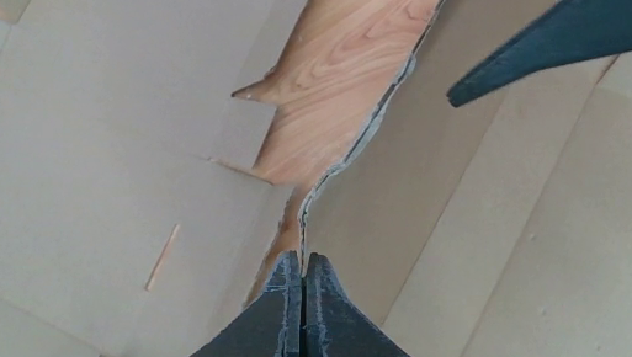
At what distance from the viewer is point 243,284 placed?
41.6cm

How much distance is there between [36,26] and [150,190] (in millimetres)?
222

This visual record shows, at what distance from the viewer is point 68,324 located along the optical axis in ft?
1.427

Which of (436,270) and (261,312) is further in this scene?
(436,270)

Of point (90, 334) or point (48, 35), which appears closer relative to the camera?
point (90, 334)

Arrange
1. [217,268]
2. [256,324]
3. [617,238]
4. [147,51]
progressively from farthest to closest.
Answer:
[147,51] > [217,268] > [617,238] > [256,324]

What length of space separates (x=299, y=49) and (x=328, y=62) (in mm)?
29

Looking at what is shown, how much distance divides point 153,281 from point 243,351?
378 millimetres

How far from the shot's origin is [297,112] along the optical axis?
453 mm

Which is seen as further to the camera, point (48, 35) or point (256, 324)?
point (48, 35)

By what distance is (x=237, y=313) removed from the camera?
40.9 centimetres

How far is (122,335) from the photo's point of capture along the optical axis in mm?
425

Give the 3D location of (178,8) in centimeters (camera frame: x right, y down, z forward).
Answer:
(-12.9, -15.9, 50.1)

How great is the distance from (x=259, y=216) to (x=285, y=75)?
0.412 feet

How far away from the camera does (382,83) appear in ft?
1.463

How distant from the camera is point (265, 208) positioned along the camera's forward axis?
432 millimetres

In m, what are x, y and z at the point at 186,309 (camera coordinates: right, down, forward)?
(-0.104, 0.105, 0.420)

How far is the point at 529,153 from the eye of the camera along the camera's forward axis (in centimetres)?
40.6

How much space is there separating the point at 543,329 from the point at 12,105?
50.4cm

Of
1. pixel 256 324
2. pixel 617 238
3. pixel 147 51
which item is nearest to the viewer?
pixel 256 324

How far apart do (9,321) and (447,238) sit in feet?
1.219

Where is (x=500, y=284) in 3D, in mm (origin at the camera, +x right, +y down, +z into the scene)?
(134, 77, 384)

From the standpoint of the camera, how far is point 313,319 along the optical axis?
3.76 inches
